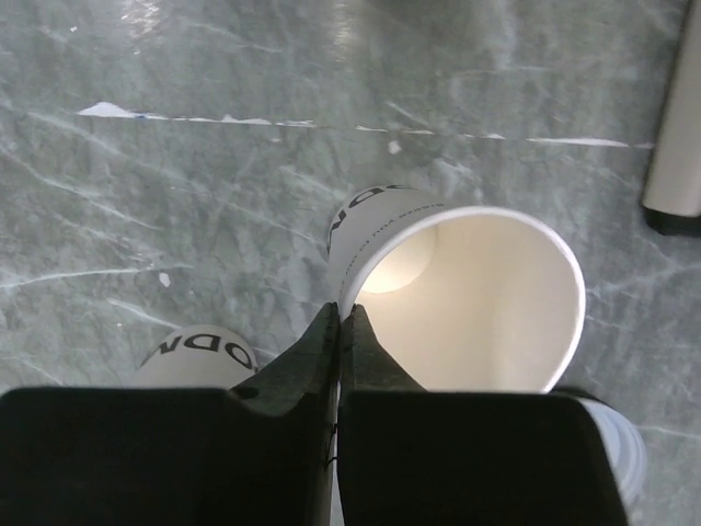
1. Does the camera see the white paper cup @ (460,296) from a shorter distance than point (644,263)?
Yes
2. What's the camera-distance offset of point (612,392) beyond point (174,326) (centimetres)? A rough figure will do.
The gap is 7 centimetres.
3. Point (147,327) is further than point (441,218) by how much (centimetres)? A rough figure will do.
Around 12 centimetres, I think.
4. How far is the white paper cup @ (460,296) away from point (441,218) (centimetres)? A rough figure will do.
Somewhere around 9 centimetres.
